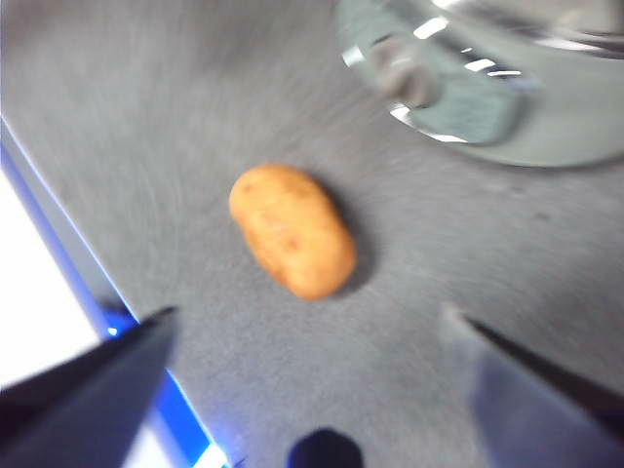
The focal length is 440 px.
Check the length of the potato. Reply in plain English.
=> 0.094 meters or so.
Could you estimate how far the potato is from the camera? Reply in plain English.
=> About 0.264 meters from the camera.
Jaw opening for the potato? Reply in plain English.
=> I'd say 0.059 meters.
